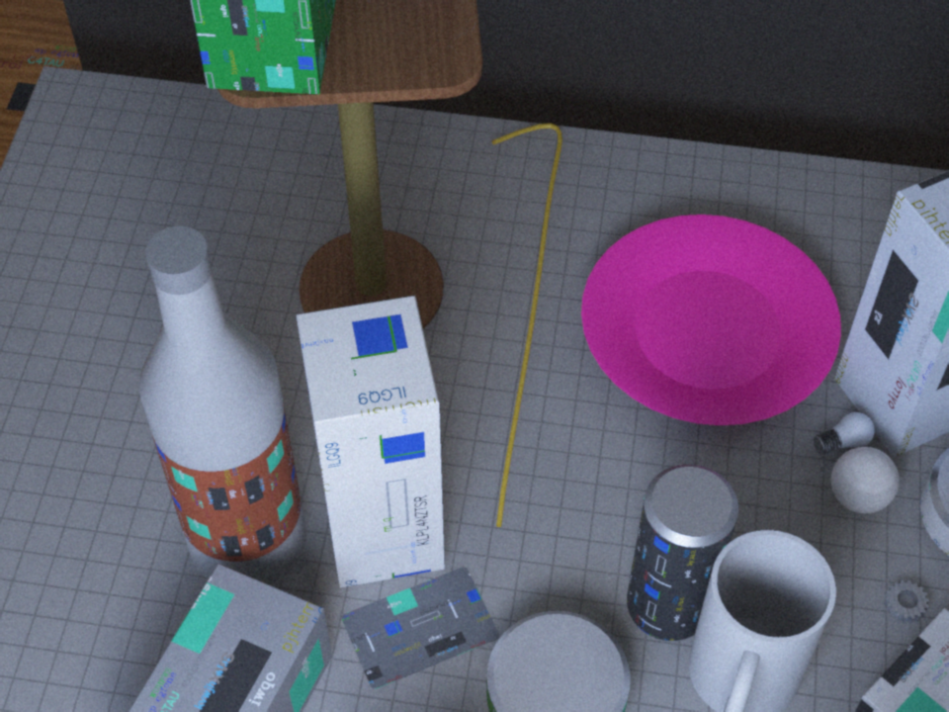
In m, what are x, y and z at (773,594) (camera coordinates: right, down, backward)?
(0.180, 0.144, -0.971)

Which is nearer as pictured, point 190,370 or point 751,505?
point 190,370

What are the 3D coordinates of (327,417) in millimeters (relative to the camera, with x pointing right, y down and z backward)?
(-78, 33, -859)

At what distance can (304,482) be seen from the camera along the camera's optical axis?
1.064m

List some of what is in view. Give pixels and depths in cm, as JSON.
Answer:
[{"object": "bottle", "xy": [218, 421], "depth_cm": 86.2}]

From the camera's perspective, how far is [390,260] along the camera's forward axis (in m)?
1.158

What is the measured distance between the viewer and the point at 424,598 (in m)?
1.016

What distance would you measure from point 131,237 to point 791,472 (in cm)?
50.1

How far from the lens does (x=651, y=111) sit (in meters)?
1.330

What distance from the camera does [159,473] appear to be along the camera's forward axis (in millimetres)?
1068

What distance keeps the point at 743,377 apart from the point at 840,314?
0.305 feet

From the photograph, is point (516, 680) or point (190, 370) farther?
point (516, 680)

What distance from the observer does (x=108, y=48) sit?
1.370 m

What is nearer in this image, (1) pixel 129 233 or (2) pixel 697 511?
(2) pixel 697 511

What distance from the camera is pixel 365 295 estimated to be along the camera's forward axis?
3.741 feet

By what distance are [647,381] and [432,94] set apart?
1.001 ft

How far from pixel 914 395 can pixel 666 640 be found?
0.220 metres

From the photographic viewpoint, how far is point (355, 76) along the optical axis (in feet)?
2.886
